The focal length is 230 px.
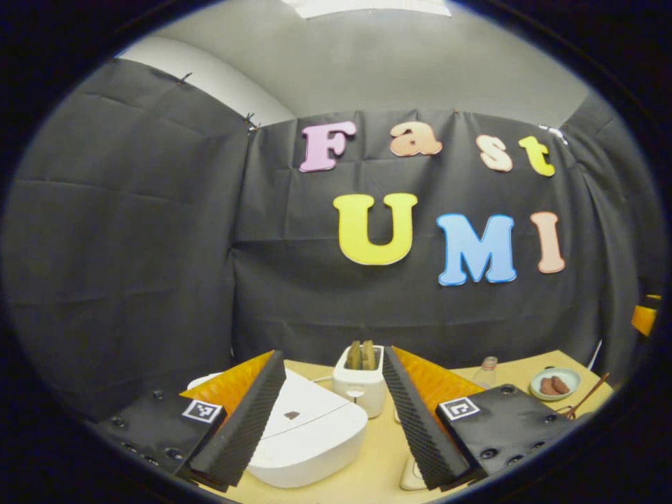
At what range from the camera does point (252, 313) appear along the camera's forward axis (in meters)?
0.976

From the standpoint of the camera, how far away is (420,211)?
0.856 meters

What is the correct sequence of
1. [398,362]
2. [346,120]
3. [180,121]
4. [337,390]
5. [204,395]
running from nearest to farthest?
1. [204,395]
2. [398,362]
3. [337,390]
4. [180,121]
5. [346,120]

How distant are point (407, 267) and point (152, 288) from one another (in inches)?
39.41

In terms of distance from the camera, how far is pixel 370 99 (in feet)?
7.133

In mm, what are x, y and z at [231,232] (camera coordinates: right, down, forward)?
(-555, -117, 1090)

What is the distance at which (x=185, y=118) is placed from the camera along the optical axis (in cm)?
70.9

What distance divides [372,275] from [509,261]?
59.0 cm

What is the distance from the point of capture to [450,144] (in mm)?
836

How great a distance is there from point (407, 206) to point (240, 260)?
83.8 centimetres

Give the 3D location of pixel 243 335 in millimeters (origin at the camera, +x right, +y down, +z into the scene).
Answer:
(-456, 470, 969)

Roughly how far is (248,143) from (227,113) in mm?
283

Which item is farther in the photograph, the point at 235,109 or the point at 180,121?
the point at 235,109

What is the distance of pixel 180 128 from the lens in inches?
27.50

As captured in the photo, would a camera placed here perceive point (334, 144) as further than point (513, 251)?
Yes

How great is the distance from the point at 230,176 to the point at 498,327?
1531 millimetres

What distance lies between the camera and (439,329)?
2.463 ft

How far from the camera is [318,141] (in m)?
1.070

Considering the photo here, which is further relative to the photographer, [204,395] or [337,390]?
[337,390]

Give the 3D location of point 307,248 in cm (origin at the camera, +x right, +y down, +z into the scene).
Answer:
(-12.4, -1.6, 96.8)

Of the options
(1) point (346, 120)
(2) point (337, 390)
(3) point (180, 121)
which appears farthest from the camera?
(1) point (346, 120)

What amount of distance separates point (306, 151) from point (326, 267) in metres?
0.709

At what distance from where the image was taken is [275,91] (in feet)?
6.942
